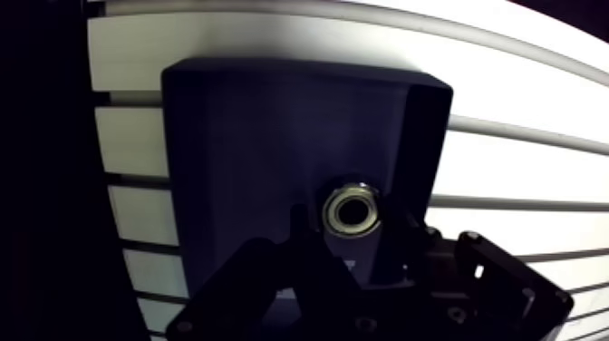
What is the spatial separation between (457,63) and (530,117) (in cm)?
6.4

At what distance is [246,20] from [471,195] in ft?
0.54

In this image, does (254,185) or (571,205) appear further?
(571,205)

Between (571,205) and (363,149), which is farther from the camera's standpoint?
(571,205)

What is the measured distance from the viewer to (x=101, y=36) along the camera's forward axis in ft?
0.50

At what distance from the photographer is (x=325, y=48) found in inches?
6.28

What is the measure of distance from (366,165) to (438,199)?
0.06m

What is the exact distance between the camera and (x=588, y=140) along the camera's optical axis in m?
0.18

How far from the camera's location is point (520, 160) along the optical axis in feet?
0.61

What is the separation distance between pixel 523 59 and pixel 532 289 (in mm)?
132

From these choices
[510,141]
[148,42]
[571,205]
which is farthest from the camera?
[571,205]

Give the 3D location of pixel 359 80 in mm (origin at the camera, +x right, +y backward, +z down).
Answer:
(33, -161, -45)

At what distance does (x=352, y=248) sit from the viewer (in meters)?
0.20

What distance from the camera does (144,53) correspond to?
15.9 cm

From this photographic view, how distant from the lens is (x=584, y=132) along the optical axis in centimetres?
17.6

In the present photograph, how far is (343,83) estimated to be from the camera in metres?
0.16

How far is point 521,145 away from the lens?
0.18m

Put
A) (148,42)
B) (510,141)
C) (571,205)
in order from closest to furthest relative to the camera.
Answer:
(148,42) < (510,141) < (571,205)

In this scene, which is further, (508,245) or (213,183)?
(508,245)

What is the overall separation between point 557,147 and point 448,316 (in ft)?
0.58

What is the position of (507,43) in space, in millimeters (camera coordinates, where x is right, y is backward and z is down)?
(123, -161, -74)

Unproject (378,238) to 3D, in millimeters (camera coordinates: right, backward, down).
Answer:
(52, -201, 38)

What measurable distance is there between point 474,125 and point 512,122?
25 millimetres
